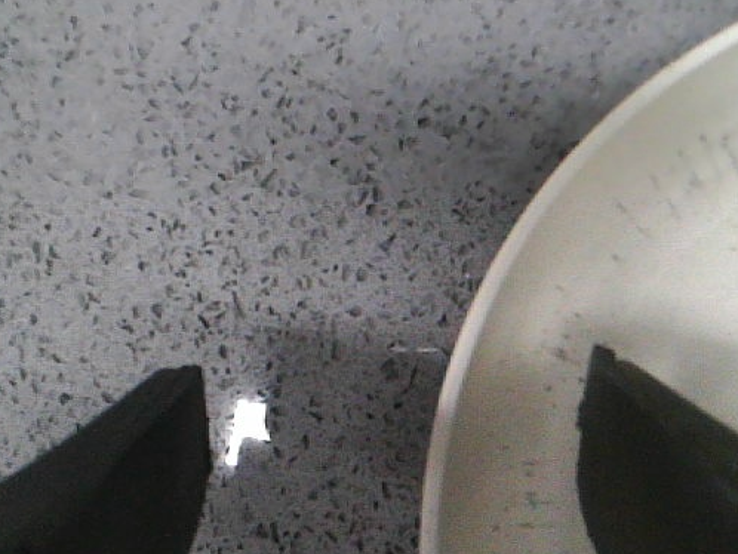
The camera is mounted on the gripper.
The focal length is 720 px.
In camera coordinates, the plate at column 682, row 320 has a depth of 14 cm.
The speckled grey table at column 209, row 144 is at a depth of 16 cm.
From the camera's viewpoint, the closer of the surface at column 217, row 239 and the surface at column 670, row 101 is the surface at column 670, row 101.
